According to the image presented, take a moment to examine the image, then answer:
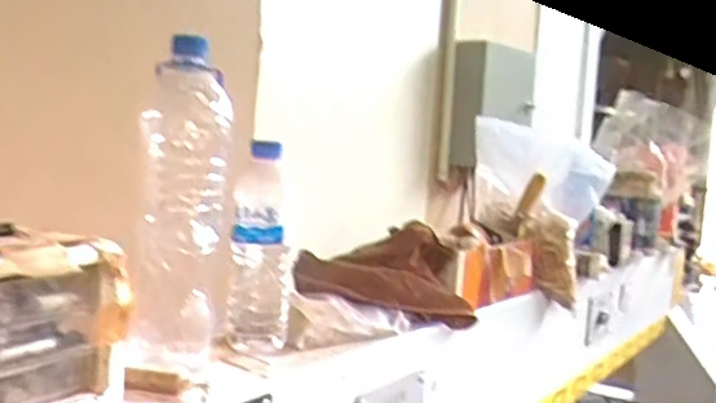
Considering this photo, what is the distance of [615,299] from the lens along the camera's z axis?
1630mm

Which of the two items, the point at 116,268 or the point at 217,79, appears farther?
the point at 217,79

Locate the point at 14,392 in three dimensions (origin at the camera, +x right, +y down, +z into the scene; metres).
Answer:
(-0.243, 0.135, 0.528)

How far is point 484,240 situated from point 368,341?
323 mm

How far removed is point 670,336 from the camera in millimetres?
2159

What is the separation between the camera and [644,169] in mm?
1941

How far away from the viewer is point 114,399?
0.582m

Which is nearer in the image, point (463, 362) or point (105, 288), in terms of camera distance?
point (105, 288)

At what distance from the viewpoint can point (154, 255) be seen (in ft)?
2.151

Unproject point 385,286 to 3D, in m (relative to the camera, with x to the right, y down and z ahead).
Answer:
(0.034, 0.104, 0.914)

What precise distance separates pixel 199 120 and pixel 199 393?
23.8 cm

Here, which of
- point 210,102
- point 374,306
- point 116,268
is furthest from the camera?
point 374,306

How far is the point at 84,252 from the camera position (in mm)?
549

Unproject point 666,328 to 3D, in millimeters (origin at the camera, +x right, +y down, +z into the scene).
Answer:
(880, 363, 2132)

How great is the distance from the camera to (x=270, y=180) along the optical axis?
76.0cm

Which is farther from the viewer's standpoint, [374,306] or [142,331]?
[374,306]

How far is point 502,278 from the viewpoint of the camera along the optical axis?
107.6 cm

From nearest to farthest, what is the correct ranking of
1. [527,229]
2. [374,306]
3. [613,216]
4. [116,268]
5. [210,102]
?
1. [116,268]
2. [210,102]
3. [374,306]
4. [527,229]
5. [613,216]

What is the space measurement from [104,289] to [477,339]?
0.942 meters

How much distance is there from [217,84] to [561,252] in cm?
76.2

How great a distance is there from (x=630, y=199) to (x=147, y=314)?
1.431m

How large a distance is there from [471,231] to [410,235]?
0.127 meters

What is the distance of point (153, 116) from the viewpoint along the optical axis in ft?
2.276
